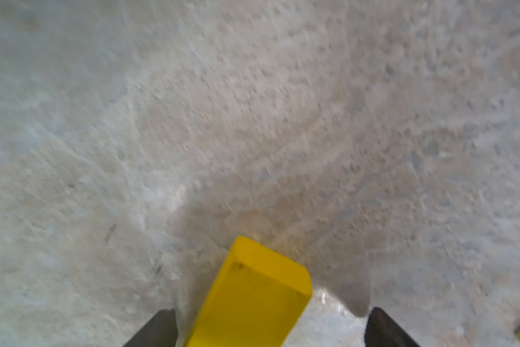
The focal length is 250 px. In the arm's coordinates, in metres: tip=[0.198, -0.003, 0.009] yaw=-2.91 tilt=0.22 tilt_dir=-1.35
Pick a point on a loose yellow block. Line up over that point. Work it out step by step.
Loose yellow block: pixel (247, 320)
Where the gripper would land: (270, 316)
Error right in the image ~ -0.007 m
Error up in the image ~ 0.009 m
Image right, in the arm's axes = (cos(yaw), sin(yaw)) = (cos(-2.91), sin(-2.91)) = (-0.973, -0.230)
Image up, in the arm's axes = (-sin(yaw), cos(yaw)) = (0.230, -0.973)
Move = error right * image right + error up * image up = -0.007 * (-0.973, -0.230) + 0.009 * (0.230, -0.973) = (0.009, -0.007) m
Target = tip + move = (0.198, -0.003) + (0.009, -0.007) = (0.207, -0.010) m
Distance to move = sqrt(0.009**2 + (-0.007)**2) = 0.011 m
Lined up already (within 0.02 m)? 0.011 < 0.02, so yes
